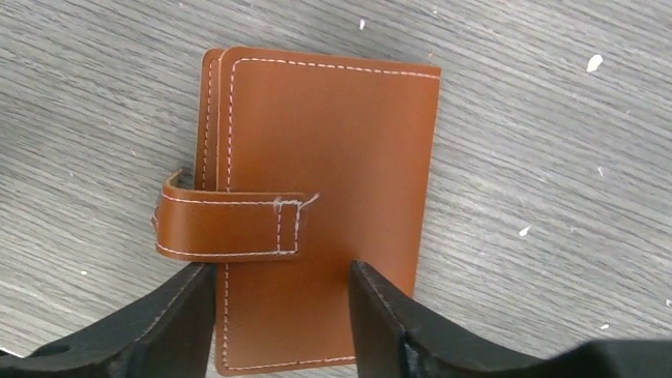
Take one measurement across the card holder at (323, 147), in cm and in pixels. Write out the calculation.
True size ≈ 10.1 cm
Opposite edges: (269, 372), (309, 54)
Apparent size = √((309 − 269)² + (372 − 54)²) = 321 px
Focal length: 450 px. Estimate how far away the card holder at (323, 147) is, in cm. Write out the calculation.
Distance from the camera = focal length × true size / apparent size = 450 × 10.1 / 321 = 14.2 cm
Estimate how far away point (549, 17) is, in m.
0.150
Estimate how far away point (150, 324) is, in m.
0.089
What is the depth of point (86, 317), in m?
0.181
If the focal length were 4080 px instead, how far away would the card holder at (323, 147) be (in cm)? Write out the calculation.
Distance from the camera = focal length × true size / apparent size = 4080 × 10.1 / 321 = 128.4 cm
